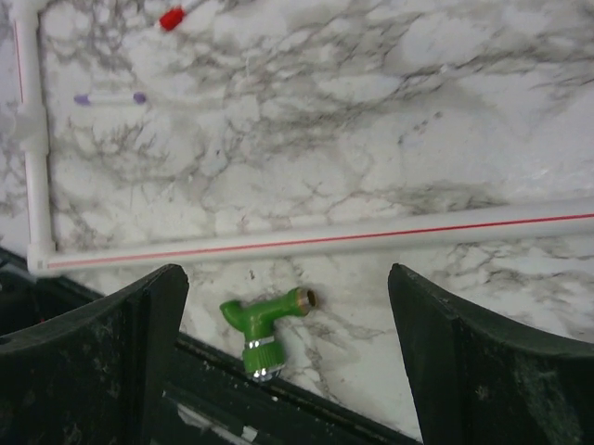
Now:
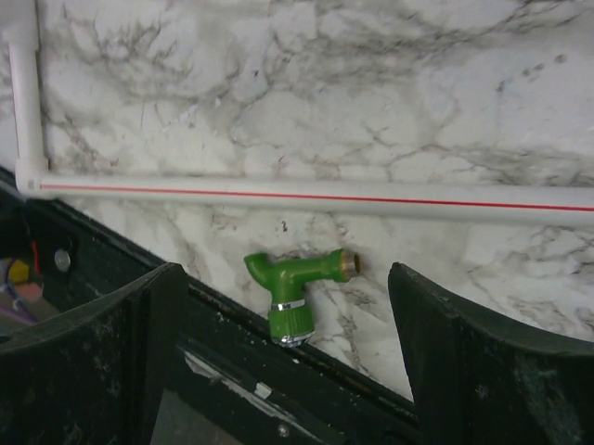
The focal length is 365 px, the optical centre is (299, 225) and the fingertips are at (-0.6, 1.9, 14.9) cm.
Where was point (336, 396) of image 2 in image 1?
[313, 428]
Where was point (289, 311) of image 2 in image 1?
[259, 348]
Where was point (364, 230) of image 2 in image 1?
[316, 268]
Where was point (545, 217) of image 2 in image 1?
[455, 236]
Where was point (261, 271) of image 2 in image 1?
[234, 315]
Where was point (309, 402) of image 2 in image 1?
[291, 439]
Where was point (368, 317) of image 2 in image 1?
[330, 347]
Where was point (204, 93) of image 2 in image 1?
[179, 172]
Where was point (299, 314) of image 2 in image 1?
[268, 349]
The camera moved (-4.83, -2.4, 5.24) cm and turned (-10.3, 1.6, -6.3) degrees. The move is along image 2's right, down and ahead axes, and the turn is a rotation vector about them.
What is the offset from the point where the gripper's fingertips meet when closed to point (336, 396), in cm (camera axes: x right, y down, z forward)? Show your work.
Match in image 1: (313, 428)
Lens distortion: small
Corrected for the turn = (313, 428) rotated by (10.3, -1.6, 6.3) degrees = (285, 349)
Shift in x = 285 - 336 = -51 px
Pixels from centre = 285 - 299 = -14 px
Depth = (focal length * move right - pixels from centre * move ahead) / shift = (365 * (-4.83) - (-14) * 5.24) / (-51) = (-1762.95 - (-73.36)) / (-51) = -1689.59 / (-51) = 33.1 cm
Right of the camera ≈ 3.3 cm
Down from the camera ≈ 15.7 cm
From the fingertips = (right, down, depth) - fingertips = (3.3, 15.7, 33.1) - (-0.6, 1.9, 14.9) = (3.9, 13.8, 18.2) cm
Between the fingers? no
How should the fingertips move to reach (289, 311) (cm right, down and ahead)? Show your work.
Match in image 1: (259, 348)
Lens distortion: small
Corrected for the turn = (259, 348) rotated by (10.3, -1.6, 6.3) degrees = (241, 273)
Shift in x = 241 - 289 = -48 px
Pixels from centre = 241 - 299 = -58 px
Depth = (focal length * move right - pixels from centre * move ahead) / shift = (365 * (-4.83) - (-58) * 5.24) / (-48) = (-1762.95 - (-303.92)) / (-48) = -1459.03 / (-48) = 30.4 cm
Right of the camera = (x - centre x) * depth / focal length = (289 - 299) * 30.4 / 365 = -0.8 cm
Down from the camera = (y - centre y) * depth / focal length = (311 - 225) * 30.4 / 365 = 7.2 cm
From the fingertips = (right, down, depth) - fingertips = (-0.8, 7.2, 30.4) - (-0.6, 1.9, 14.9) = (-0.2, 5.3, 15.5) cm
Between the fingers? no
